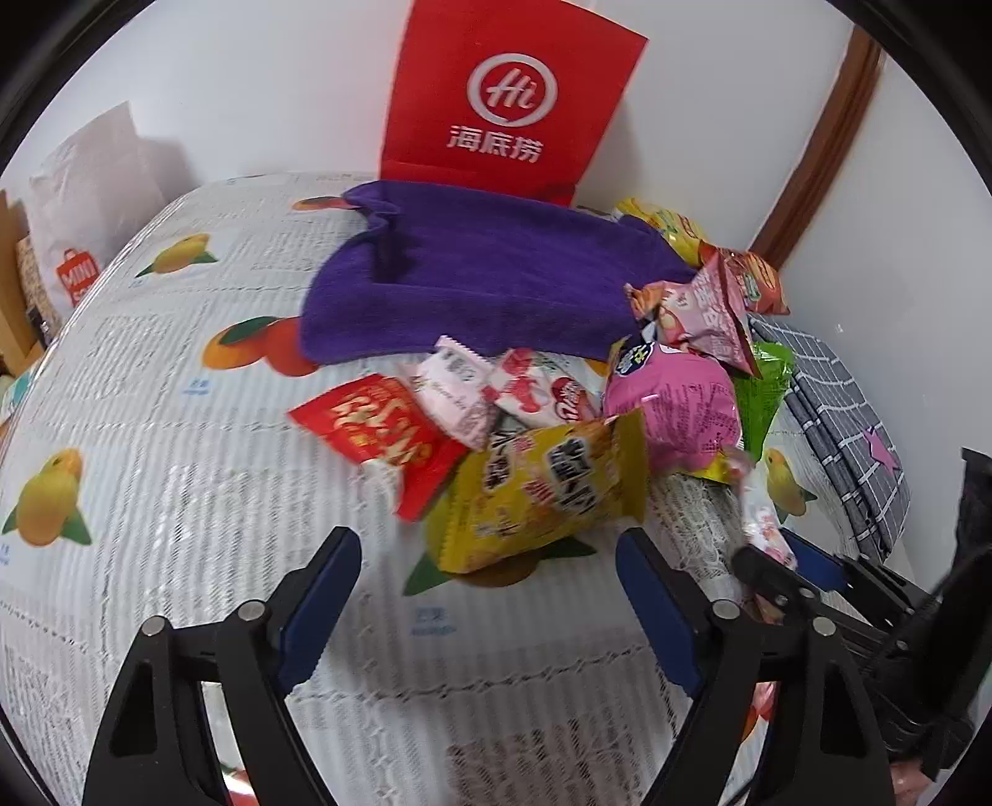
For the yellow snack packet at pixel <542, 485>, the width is 0.046 metres.
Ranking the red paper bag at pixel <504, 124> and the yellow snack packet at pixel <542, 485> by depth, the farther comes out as the red paper bag.
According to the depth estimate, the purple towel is 0.289 metres from the camera.
